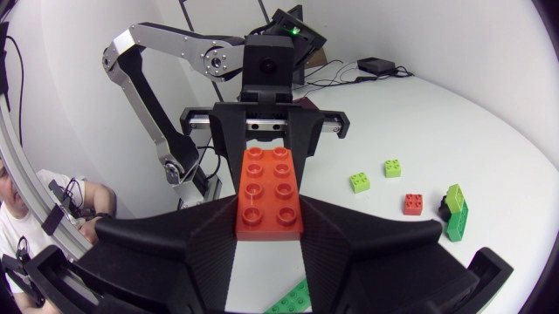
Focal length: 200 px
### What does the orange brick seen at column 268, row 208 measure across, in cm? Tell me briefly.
For the orange brick seen at column 268, row 208, the width is 3.1 cm.

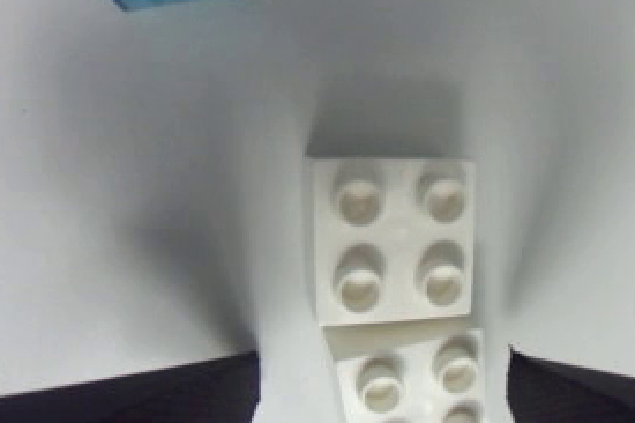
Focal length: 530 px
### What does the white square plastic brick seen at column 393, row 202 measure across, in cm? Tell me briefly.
For the white square plastic brick seen at column 393, row 202, the width is 3.0 cm.

